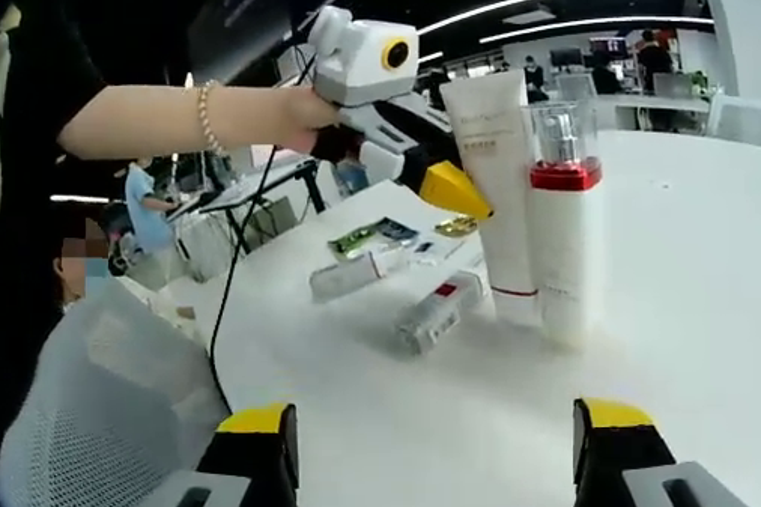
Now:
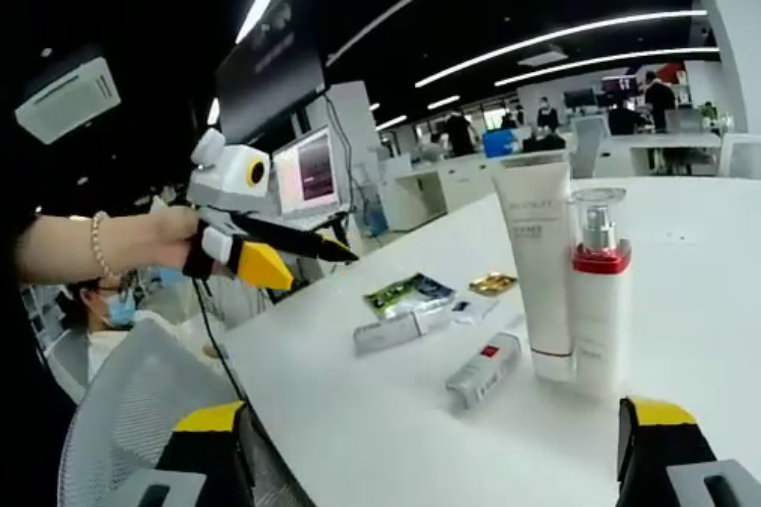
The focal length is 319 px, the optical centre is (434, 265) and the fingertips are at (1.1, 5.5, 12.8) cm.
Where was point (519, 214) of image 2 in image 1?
[471, 129]
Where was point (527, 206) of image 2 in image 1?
[479, 120]
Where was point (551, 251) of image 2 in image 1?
[507, 169]
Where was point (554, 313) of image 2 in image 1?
[514, 244]
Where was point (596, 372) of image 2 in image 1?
[563, 313]
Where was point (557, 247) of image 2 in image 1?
[513, 163]
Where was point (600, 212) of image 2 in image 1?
[561, 120]
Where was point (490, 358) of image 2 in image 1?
[446, 297]
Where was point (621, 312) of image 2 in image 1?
[591, 242]
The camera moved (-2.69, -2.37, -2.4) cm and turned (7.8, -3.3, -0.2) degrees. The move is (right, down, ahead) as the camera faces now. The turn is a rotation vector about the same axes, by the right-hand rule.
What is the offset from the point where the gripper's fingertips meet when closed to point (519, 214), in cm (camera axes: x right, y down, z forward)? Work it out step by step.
Same point in image 1: (471, 129)
Lens distortion: too large to triangulate
Estimated depth ≈ 22.5 cm
Right of the camera ≈ 6.2 cm
Down from the camera ≈ -3.8 cm
From the fingertips = (right, down, depth) − fingertips = (6.2, -3.8, 22.5) − (1.1, 5.5, 12.8) = (5.1, -9.3, 9.7) cm
Would the fingertips close on that exact spot? no
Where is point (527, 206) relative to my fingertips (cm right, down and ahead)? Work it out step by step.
Same point in image 1: (479, 120)
Lens distortion: too large to triangulate
Estimated depth ≈ 21.9 cm
Right of the camera ≈ 6.6 cm
Down from the camera ≈ -4.2 cm
From the fingertips = (right, down, depth) − fingertips = (6.6, -4.2, 21.9) − (1.1, 5.5, 12.8) = (5.5, -9.7, 9.1) cm
Would the fingertips close on that exact spot? no
